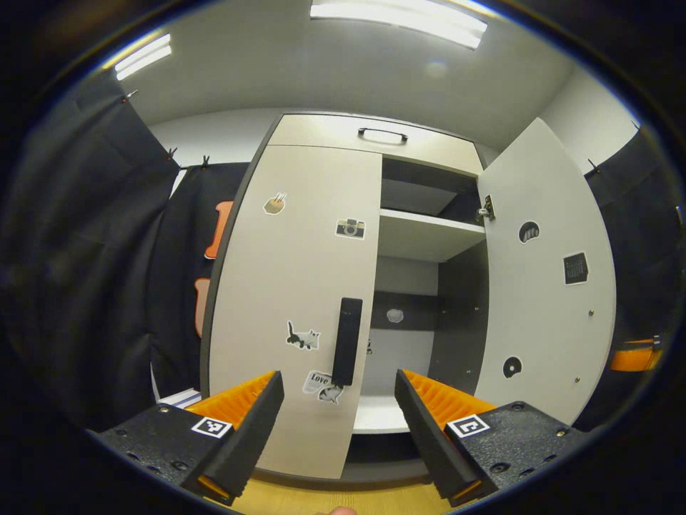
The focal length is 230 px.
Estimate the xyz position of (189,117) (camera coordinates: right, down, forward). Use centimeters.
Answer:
(-157.8, -165.0, 151.5)

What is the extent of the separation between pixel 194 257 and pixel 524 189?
1145 millimetres

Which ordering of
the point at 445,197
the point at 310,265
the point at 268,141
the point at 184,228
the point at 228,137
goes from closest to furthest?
the point at 310,265
the point at 268,141
the point at 445,197
the point at 184,228
the point at 228,137

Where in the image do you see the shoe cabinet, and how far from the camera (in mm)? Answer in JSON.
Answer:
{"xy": [342, 139], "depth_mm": 450}

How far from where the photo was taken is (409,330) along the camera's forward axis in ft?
2.07

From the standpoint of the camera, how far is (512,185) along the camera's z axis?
315mm

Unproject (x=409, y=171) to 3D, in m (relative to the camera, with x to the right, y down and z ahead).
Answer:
(0.153, -0.224, 0.475)

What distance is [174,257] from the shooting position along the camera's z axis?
2.794 ft

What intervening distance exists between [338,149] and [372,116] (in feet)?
0.60

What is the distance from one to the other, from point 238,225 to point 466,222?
50.4 cm

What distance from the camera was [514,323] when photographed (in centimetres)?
28.4

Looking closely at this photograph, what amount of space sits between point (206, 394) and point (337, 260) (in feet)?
1.21

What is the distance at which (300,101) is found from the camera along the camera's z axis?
1.61 meters

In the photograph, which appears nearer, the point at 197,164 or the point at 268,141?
the point at 268,141

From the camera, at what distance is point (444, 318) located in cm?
57.8

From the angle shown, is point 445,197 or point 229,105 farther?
point 229,105

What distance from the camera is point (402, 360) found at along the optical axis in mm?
607

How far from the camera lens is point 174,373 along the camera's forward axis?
0.72 metres
